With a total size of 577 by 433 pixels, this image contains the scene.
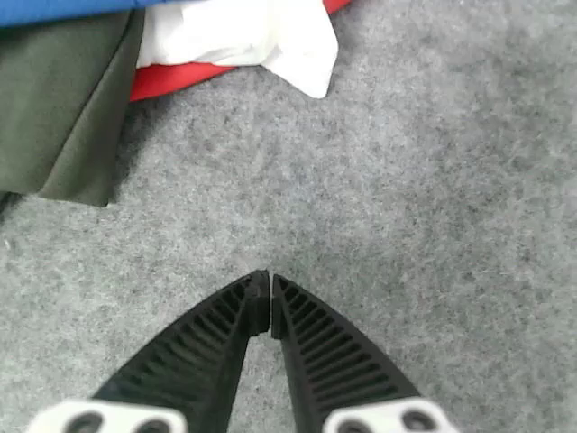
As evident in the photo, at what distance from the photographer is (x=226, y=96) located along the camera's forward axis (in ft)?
0.605

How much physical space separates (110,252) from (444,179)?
0.495ft

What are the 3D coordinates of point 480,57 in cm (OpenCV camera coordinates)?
(9.0, -7.1, 18.8)

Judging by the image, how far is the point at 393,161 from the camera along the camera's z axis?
7.28 inches

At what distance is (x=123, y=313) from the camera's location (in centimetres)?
17.4

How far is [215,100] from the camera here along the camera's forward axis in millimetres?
184

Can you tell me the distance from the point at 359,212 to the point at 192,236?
7.4 cm

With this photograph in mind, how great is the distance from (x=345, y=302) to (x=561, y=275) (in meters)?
0.097

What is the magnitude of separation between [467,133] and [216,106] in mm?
113

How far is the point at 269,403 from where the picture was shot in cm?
17.3

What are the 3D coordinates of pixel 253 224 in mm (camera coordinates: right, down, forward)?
(-13, 5, 180)

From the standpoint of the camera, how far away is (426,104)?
7.33 inches

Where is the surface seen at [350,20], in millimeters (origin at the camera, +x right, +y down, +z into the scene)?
(30, -88, 188)

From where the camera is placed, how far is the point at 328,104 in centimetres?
18.6

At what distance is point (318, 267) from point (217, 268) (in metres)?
0.044

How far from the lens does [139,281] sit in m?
0.175

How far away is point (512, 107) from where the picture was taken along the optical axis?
186 mm

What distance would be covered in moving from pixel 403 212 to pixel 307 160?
0.160 ft
